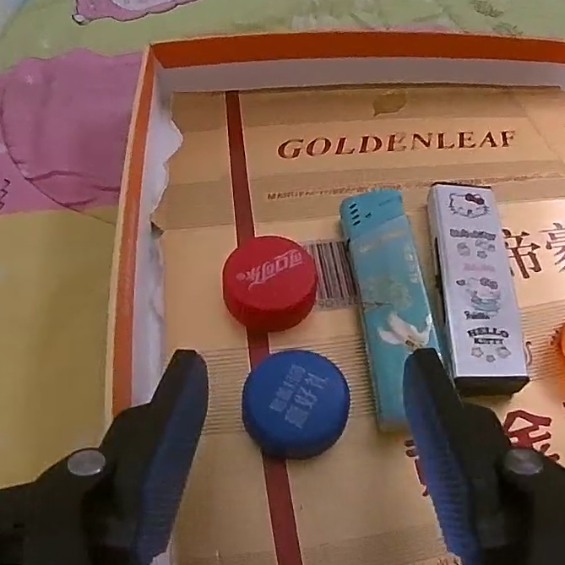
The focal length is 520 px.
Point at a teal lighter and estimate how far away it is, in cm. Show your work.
Pixel: (397, 325)
Opposite edges: (362, 314), (429, 302)
Size in the image = √((429 − 362)² + (314 − 302)²) = 68 px
True size ≈ 2.1 cm
Depth = focal length × true size ÷ size in the image = 520 × 2.1 ÷ 68 = 16.1 cm
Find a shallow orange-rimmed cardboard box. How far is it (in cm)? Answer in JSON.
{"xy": [322, 58], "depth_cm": 23.5}
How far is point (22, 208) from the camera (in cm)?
19.1
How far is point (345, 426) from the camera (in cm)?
14.1
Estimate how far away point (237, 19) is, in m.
0.301
